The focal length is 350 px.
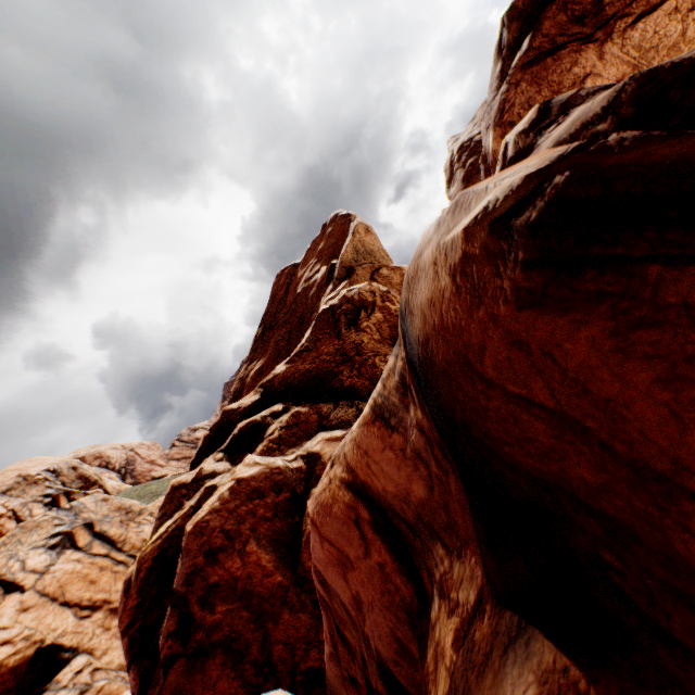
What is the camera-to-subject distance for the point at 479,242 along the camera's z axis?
10.9 feet

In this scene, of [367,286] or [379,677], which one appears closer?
[379,677]

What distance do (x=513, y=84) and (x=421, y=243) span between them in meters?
26.1

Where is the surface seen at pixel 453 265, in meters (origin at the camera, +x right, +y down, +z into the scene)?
(1.18, -0.91, 3.86)

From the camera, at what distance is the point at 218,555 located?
9.05m

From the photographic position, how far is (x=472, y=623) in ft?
11.9

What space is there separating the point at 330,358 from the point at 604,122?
1158 cm

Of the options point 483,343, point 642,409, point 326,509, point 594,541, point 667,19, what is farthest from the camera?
point 667,19

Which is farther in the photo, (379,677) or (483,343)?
(379,677)

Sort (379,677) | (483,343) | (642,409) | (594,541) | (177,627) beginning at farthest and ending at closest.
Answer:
(177,627)
(379,677)
(483,343)
(594,541)
(642,409)

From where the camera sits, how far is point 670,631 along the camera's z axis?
2.12 metres

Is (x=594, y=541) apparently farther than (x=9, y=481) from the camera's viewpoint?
No

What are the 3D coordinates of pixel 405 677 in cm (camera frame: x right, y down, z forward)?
(80, 452, 476)

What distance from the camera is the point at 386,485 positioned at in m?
5.75

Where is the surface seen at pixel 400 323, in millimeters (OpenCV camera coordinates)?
(925, -429, 6102)

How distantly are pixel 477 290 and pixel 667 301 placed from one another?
4.82ft

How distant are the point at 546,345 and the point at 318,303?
17.7 metres

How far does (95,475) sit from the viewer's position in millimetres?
72875

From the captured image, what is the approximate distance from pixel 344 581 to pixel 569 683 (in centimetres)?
426

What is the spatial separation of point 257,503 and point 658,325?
32.9 ft

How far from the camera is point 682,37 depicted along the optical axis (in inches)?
717

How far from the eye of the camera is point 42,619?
784 inches

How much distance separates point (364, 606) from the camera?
564cm
